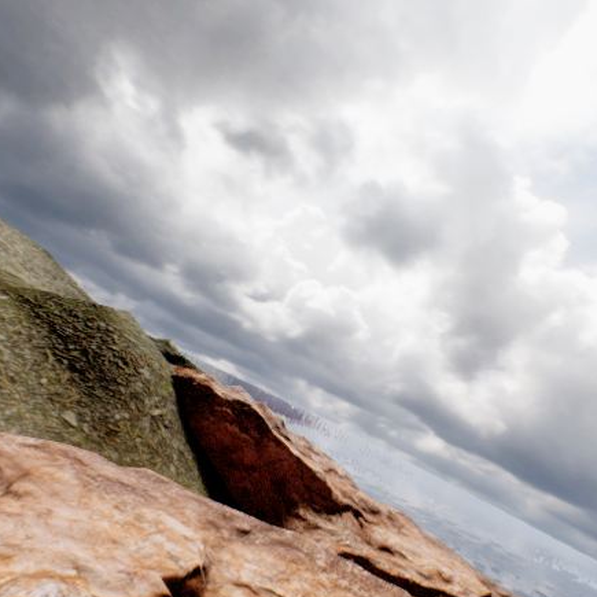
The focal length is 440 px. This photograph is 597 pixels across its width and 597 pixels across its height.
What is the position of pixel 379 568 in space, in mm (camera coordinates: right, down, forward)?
(8160, 27363, 41890)

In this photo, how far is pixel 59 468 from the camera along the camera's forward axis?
83.4 ft

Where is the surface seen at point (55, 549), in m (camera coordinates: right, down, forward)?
(-10.73, 11.24, 19.13)

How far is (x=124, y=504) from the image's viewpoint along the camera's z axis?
2561cm

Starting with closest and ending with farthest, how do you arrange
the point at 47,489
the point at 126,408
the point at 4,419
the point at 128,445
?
1. the point at 47,489
2. the point at 4,419
3. the point at 128,445
4. the point at 126,408

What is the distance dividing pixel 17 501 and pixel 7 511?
1.19 metres

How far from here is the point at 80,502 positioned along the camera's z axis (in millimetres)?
23593

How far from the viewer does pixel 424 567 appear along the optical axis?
46534 mm

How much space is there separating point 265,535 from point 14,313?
28.9m

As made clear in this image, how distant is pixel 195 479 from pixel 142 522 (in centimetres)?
1585

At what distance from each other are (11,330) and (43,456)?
1637 cm

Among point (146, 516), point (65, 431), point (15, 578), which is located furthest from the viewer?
point (65, 431)

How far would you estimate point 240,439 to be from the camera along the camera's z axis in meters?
47.2

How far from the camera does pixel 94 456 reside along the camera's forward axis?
2969 cm

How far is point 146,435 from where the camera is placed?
37928mm

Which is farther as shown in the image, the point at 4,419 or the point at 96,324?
the point at 96,324

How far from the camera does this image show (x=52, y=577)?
17299mm

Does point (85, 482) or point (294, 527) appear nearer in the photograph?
point (85, 482)

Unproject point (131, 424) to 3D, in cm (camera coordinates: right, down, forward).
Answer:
(-1420, 1100, 3730)

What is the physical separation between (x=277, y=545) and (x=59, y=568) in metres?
17.2

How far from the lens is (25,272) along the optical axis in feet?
207

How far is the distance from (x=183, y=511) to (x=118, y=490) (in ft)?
15.2

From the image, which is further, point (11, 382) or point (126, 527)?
point (11, 382)
